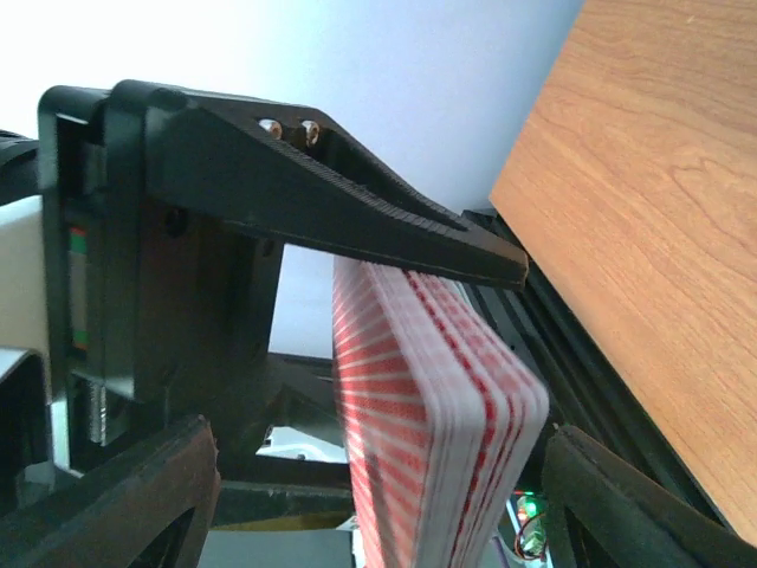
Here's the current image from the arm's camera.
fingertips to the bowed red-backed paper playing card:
4.1cm
